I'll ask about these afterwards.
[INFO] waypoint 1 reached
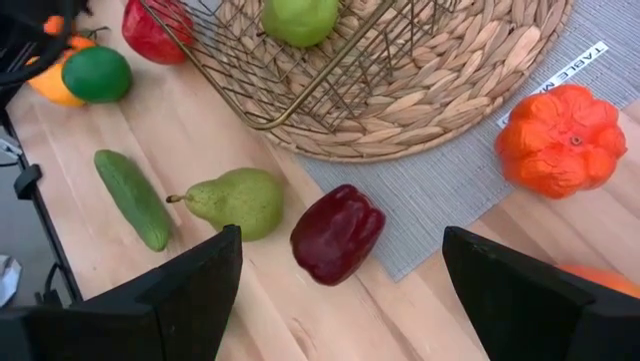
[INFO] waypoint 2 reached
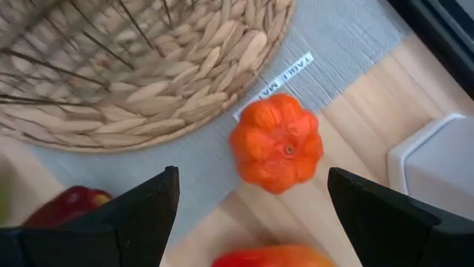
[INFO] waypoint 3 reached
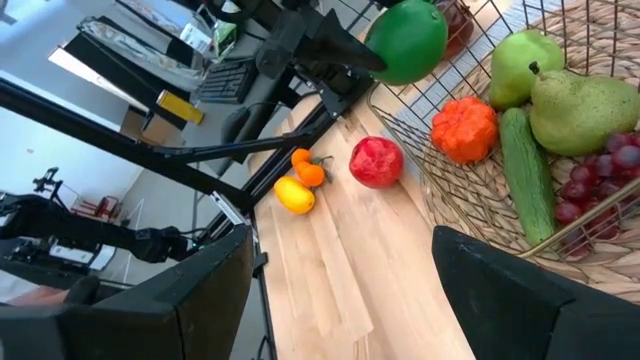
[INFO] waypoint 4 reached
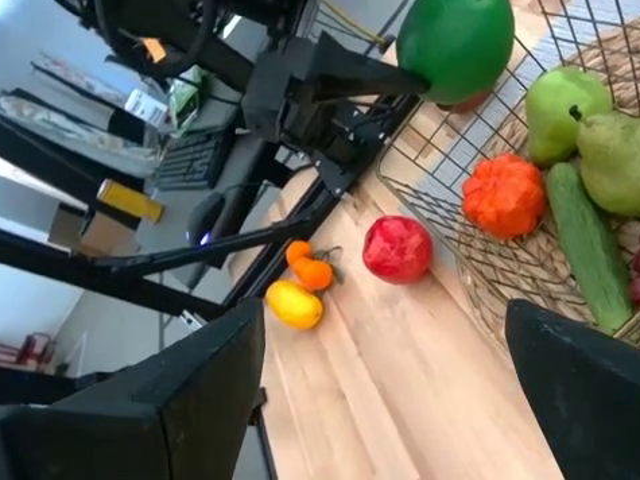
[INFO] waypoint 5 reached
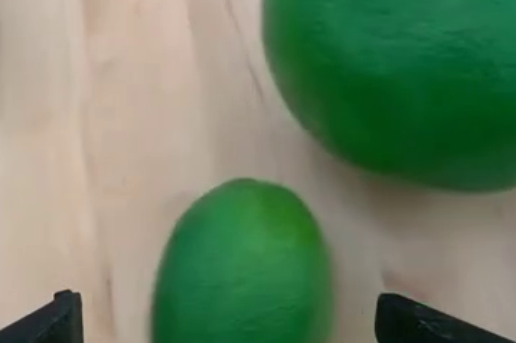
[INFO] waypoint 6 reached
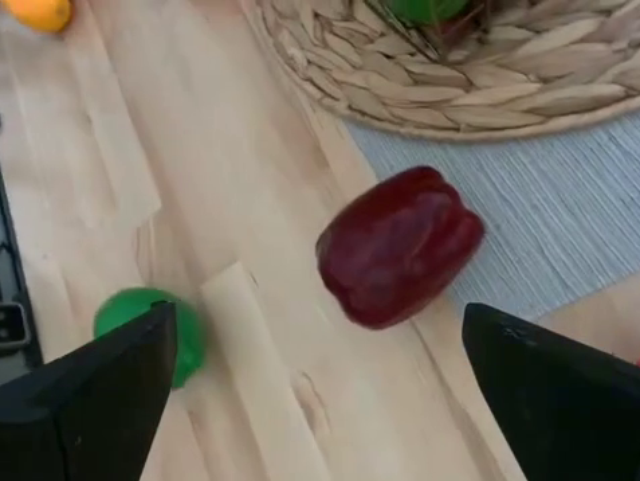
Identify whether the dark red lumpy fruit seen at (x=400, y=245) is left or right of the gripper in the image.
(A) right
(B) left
(A)

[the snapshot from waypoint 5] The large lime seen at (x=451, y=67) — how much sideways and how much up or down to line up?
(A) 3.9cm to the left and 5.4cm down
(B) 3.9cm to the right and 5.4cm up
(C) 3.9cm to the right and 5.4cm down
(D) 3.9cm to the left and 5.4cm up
(B)

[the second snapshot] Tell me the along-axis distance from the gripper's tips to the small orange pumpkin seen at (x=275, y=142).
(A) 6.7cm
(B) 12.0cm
(A)

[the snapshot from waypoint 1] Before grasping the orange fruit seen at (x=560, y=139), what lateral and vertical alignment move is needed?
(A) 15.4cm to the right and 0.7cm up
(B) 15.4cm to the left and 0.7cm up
(A)

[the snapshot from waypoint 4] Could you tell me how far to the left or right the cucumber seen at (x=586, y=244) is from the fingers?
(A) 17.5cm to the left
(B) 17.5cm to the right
(B)

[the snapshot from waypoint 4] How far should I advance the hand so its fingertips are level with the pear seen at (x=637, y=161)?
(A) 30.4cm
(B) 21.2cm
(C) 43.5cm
(B)

